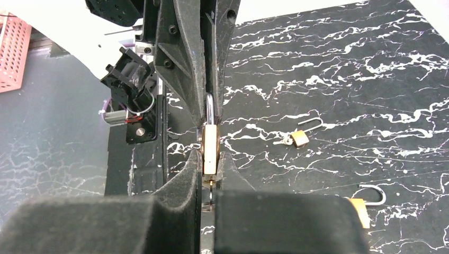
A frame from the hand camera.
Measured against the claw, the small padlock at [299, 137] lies right.
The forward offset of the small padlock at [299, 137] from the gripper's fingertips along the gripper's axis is 8 in.
